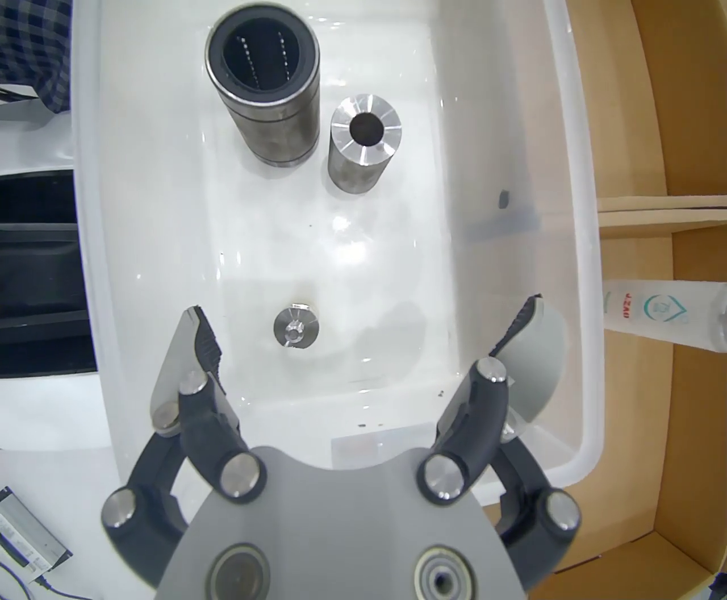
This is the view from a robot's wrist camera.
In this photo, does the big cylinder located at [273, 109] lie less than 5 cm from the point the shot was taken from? no
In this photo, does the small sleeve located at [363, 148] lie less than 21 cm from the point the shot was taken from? yes
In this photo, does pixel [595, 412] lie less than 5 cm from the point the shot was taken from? no
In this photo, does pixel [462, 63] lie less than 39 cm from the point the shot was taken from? yes
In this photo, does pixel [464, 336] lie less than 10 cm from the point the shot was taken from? no
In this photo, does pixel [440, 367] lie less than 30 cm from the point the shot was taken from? yes
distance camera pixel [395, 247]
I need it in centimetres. 19.7 cm
